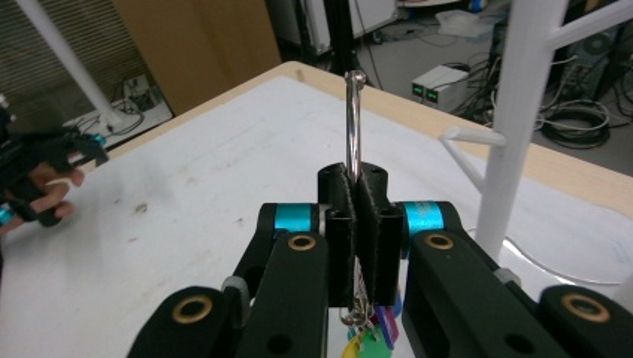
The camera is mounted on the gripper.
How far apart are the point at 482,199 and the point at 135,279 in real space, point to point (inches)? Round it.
13 inches
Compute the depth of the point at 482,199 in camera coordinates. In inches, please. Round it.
9 inches
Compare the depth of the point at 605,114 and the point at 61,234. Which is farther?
the point at 605,114
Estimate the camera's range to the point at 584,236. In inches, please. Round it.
11 inches
